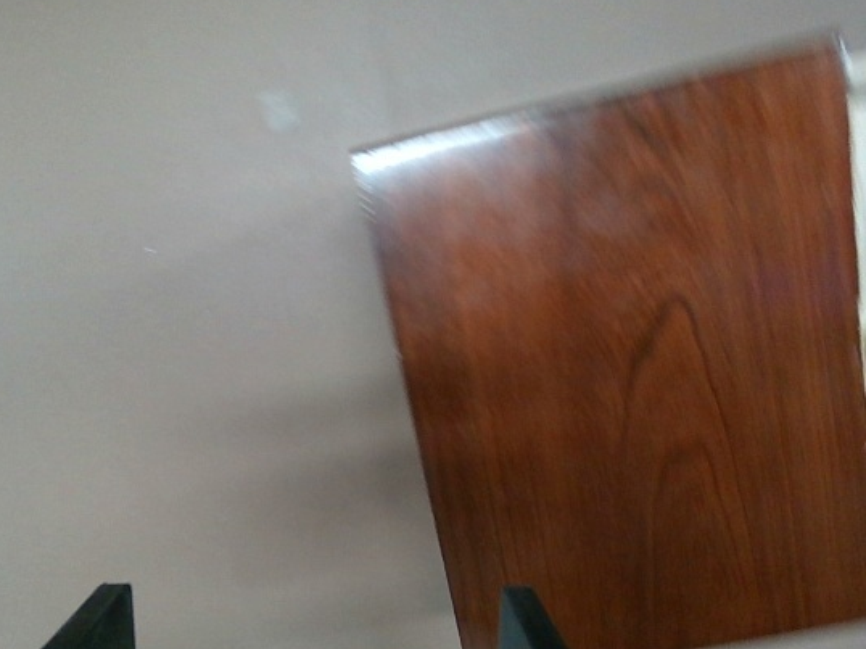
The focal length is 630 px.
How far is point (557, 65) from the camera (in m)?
0.51
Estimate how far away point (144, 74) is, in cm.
52.4
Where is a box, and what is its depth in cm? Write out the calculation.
Location: (641, 367)
Opposite edges: (600, 99), (724, 643)
Span in pixels = √((724 - 600)² + (643 - 99)²) = 558 px
Physical span ≈ 33.4 cm
Distance = focal length × physical span / span in pixels = 630 × 33.4 / 558 = 37.7 cm
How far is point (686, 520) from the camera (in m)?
0.37
